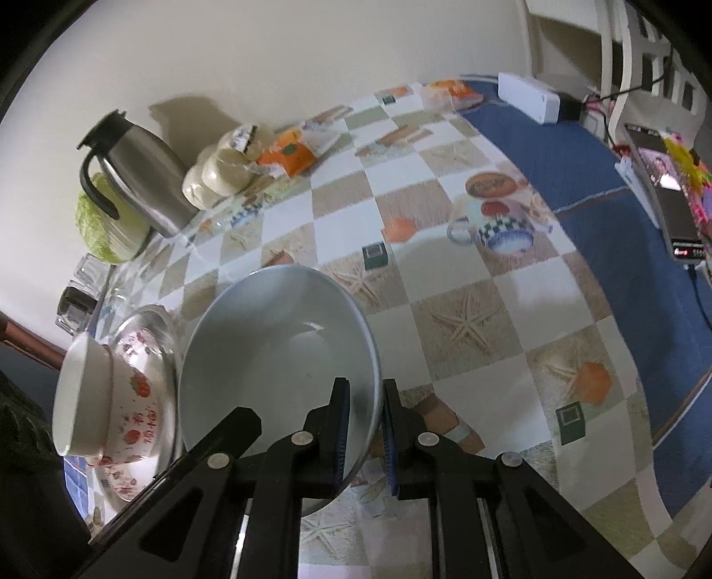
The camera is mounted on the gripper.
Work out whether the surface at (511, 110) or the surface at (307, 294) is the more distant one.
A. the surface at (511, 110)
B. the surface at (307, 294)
A. the surface at (511, 110)
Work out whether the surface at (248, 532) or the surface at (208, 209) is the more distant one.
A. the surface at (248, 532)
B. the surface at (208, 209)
B. the surface at (208, 209)
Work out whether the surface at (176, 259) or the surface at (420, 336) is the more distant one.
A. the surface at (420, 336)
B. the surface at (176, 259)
B. the surface at (176, 259)
